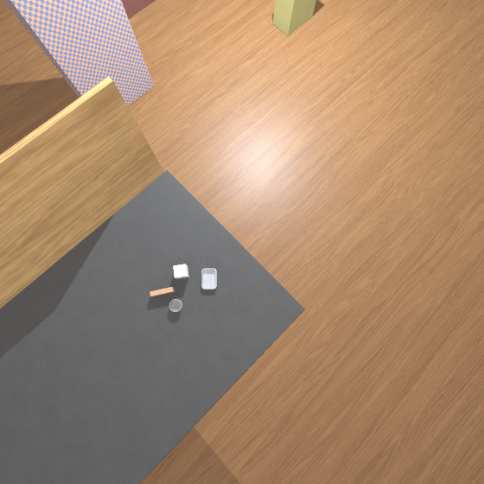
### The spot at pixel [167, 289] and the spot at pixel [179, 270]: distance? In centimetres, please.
7.6

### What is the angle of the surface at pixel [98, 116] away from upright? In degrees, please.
0

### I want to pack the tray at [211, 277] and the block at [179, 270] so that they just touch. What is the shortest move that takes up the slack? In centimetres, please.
4.7

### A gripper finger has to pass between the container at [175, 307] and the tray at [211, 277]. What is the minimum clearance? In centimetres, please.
8.5

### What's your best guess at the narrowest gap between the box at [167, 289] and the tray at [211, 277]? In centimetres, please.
9.7

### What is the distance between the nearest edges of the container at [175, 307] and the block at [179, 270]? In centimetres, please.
7.0

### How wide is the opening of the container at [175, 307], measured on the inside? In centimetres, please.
3.9

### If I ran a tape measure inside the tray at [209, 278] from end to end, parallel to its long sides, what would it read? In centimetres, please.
6.6

